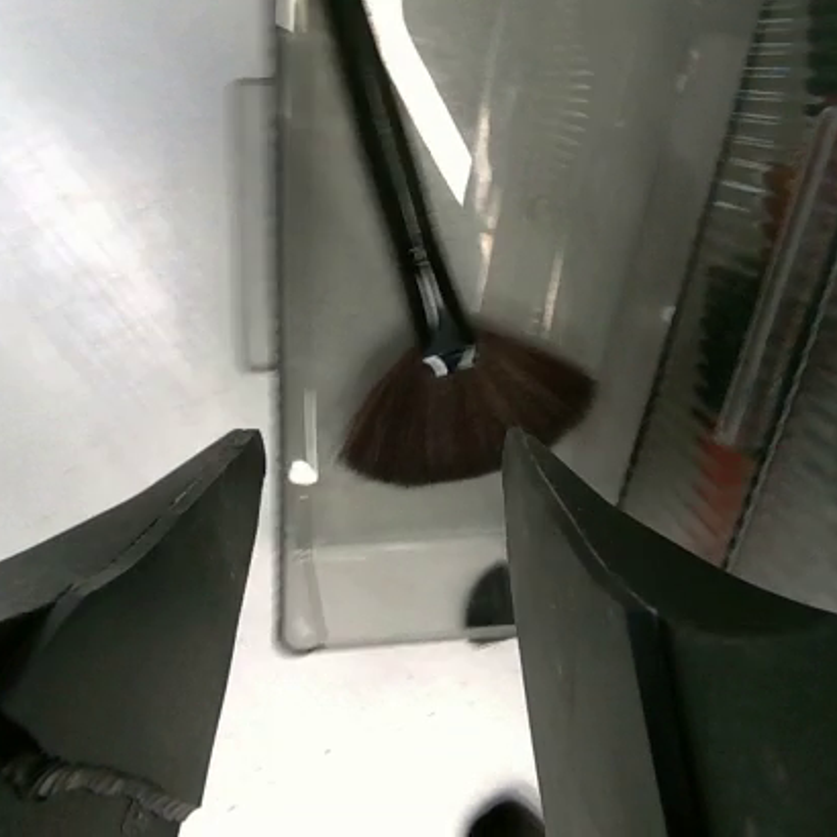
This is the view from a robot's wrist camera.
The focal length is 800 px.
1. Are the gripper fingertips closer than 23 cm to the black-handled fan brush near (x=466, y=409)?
yes
